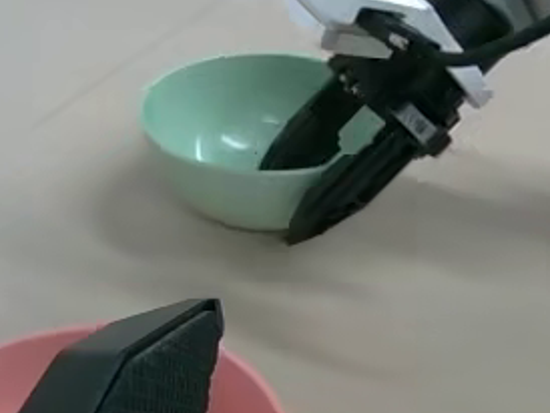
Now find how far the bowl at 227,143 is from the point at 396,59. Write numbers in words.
sixteen centimetres
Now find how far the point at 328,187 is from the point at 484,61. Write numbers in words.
nine centimetres
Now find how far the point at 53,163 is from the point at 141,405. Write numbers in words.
forty-two centimetres
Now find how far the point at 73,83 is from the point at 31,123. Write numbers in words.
six centimetres
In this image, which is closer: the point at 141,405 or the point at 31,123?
the point at 141,405
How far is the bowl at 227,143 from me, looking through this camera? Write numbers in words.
forty-seven centimetres
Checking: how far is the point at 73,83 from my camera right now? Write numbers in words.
fifty-six centimetres
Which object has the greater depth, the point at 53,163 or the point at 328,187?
the point at 53,163
